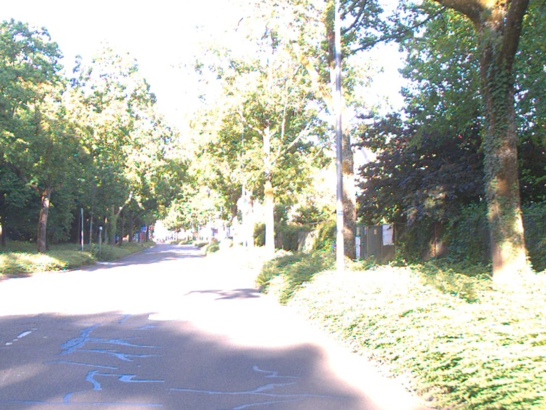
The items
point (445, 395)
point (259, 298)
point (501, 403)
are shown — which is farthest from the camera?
point (259, 298)

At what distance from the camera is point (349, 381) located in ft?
31.5

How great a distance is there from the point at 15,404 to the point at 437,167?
24759mm

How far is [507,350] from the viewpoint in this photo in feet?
23.5

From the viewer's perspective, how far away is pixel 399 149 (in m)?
32.2

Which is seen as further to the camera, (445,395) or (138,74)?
(138,74)

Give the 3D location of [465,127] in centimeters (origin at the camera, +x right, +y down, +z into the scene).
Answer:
(546, -210, 2633)

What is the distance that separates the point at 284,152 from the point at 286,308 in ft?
79.2

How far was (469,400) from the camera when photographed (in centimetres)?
782

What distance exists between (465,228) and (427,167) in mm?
5933

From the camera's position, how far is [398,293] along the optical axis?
11786 millimetres

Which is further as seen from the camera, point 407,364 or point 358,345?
point 358,345

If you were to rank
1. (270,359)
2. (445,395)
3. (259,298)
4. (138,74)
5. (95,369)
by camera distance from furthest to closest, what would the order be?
(138,74), (259,298), (270,359), (95,369), (445,395)

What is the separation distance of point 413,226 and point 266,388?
22.8 metres

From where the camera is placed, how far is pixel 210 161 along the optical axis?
5607cm

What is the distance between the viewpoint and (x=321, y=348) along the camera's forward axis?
12260mm

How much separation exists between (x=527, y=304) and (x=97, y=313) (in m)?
10.2

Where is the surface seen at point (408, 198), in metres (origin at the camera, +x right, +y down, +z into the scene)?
(4.38, -0.21, 29.86)

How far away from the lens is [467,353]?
8.10m

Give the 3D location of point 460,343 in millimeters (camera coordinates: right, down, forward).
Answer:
(1686, 1194, 8275)

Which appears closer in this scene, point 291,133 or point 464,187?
point 464,187

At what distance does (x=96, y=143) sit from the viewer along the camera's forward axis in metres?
50.7

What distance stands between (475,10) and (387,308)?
372 centimetres
